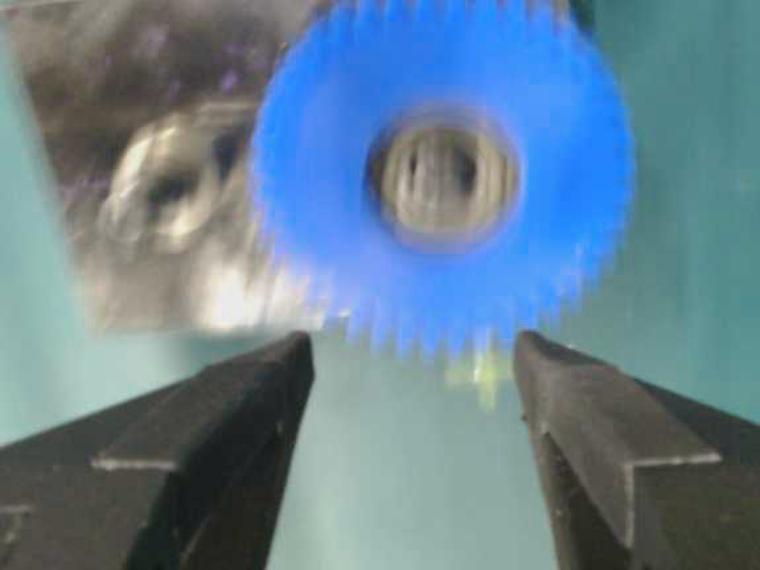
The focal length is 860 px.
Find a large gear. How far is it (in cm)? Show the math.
Position in the image: (509, 69)
Edge pixels: (253, 176), (631, 176)
Apparent size = 631 - 253 = 378 px
Actual size ≈ 8.5 cm
Depth = focal length · actual size / apparent size = 860 · 8.5 / 378 = 19.3 cm
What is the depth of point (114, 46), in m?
0.233
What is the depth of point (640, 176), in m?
0.267
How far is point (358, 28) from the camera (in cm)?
17.9
